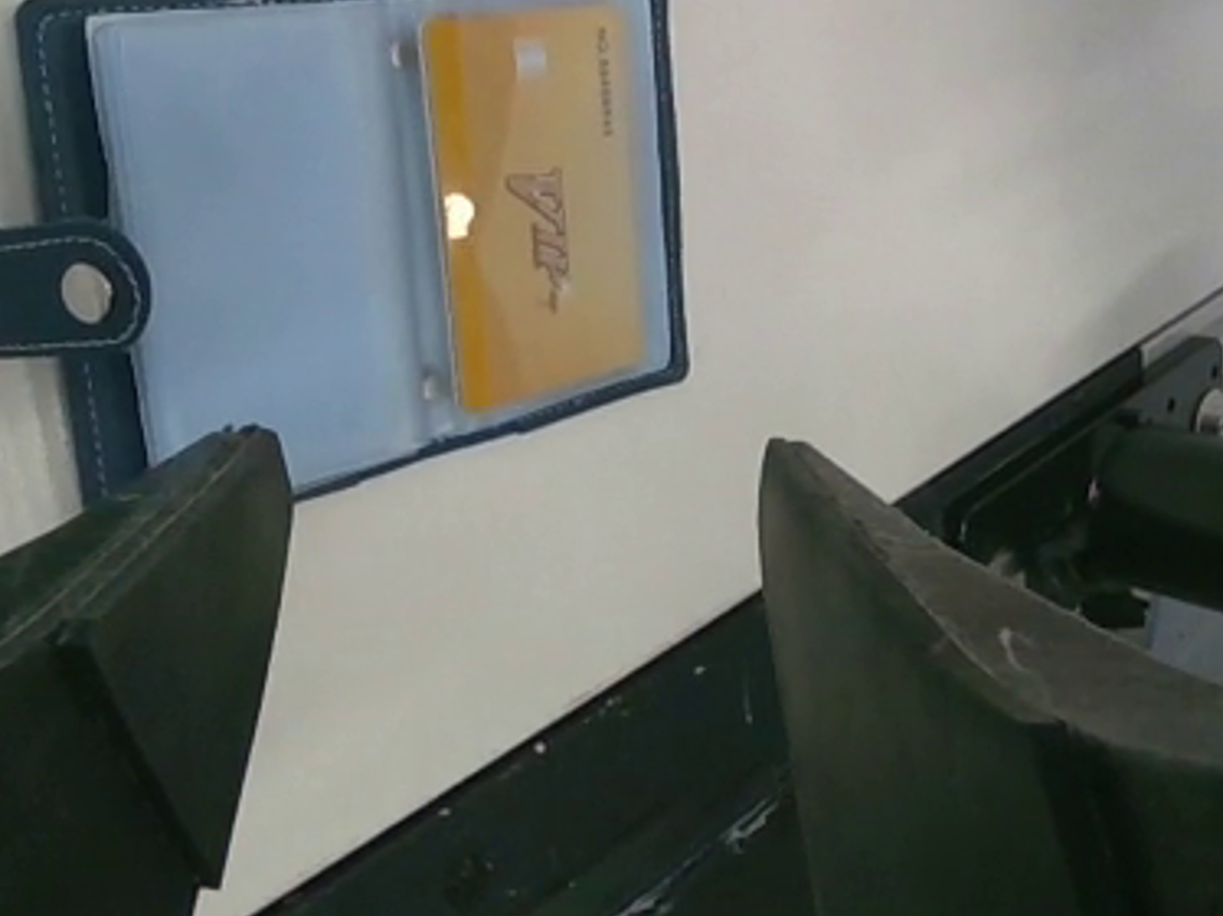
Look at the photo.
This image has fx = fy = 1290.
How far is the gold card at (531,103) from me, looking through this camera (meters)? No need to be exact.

0.28 m

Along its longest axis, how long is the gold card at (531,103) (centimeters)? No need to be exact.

9 cm

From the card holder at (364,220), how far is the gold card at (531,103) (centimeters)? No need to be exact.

5 cm

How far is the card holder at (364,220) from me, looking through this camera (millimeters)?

262 mm

